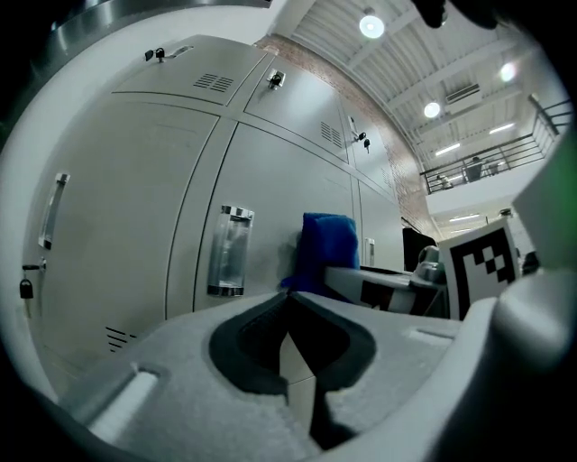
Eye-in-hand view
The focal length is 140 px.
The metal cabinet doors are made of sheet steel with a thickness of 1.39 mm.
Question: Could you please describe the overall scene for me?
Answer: A wide-angle camera looks past a gripper towards a row of pale metal cabinets, some with keys in their locks. A bright blue, soft-looking item sits in front of them. On the right, the room opens up to a high ceiling with lights and an upper level behind a railing.

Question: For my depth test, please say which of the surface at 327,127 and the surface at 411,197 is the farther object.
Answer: The surface at 411,197 is the more distant one.

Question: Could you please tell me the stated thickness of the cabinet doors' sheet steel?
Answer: 1.39 mm

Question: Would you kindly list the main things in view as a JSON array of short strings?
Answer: ["metal cabinets", "keys", "door handles", "blue cloth", "checkered marker", "gripper", "ceiling lights", "railing"]

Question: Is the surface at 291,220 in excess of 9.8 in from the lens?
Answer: no

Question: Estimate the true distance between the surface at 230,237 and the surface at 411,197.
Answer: 120.5 in

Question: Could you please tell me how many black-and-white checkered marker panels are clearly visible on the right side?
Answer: There is one checkered marker panel clearly visible on the right side.

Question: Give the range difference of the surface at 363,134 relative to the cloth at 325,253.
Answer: By about 7.4 in.

